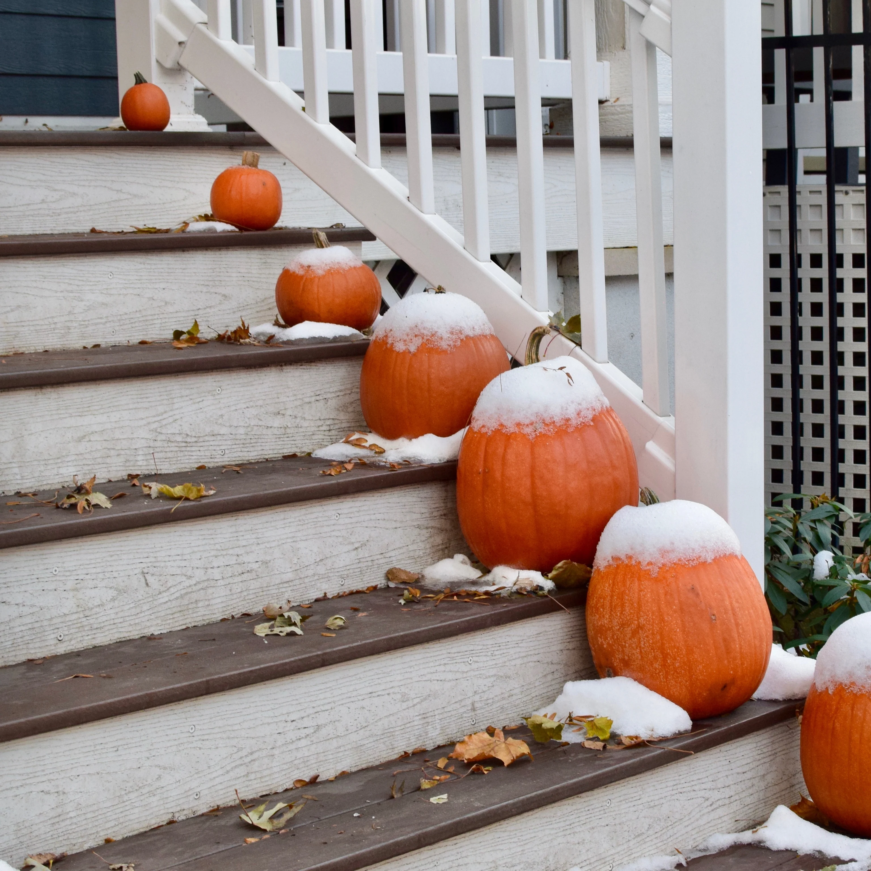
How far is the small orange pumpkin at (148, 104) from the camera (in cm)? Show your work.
Opposite edges: (138, 71), (138, 130)
Actual size ≈ 16.6 cm
Size in the image = 130 - 71 = 59 px
Focal length ≈ 1110 px
Depth = focal length × actual size / size in the image = 1110 × 16.6 / 59 = 312.3 cm
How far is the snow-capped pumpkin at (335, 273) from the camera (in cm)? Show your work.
Opposite edges: (275, 287), (380, 287)
Actual size ≈ 24.5 cm
Size in the image = 380 - 275 = 105 px
Depth = focal length × actual size / size in the image = 1110 × 24.5 / 105 = 259.0 cm
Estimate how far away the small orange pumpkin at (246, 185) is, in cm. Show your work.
Opposite edges: (246, 150), (246, 229)
Actual size ≈ 19.8 cm
Size in the image = 229 - 150 = 79 px
Depth = focal length × actual size / size in the image = 1110 × 19.8 / 79 = 278.2 cm
